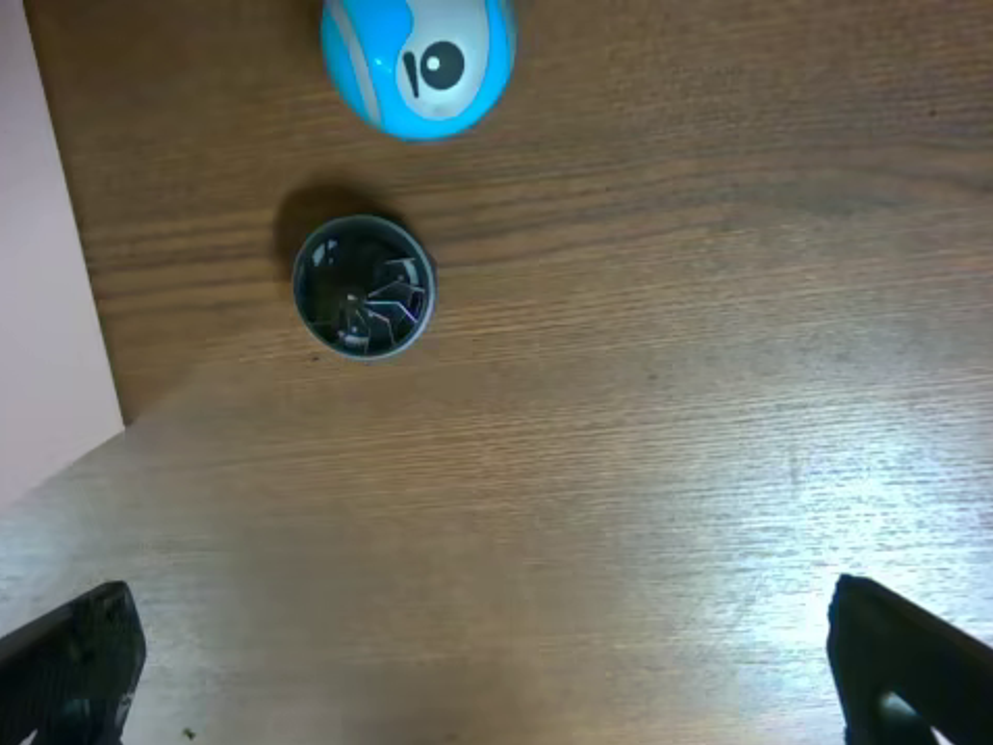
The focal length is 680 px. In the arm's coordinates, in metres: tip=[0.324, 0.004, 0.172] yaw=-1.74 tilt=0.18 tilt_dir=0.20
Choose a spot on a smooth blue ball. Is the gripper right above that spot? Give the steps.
Smooth blue ball: pixel (419, 53)
Spot straight below the gripper: (498, 340)
Error right in the picture: about -0.022 m
Error up in the picture: about 0.095 m
Picture right, in the arm's axes = (cos(yaw), sin(yaw)) = (cos(-1.74), sin(-1.74)) = (-0.168, -0.986)
Picture up, in the arm's axes = (-sin(yaw), cos(yaw)) = (0.986, -0.168)
Move = error right * picture right + error up * picture up = -0.022 * (-0.168, -0.986) + 0.095 * (0.986, -0.168) = (0.097, 0.006) m
Target = tip + move = (0.324, 0.004) + (0.097, 0.006) = (0.421, 0.010) m
Distance to move = sqrt(0.097^2 + 0.006^2) = 0.097 m
Lined up (within 0.02 m)? 0.097 >= 0.02, so no
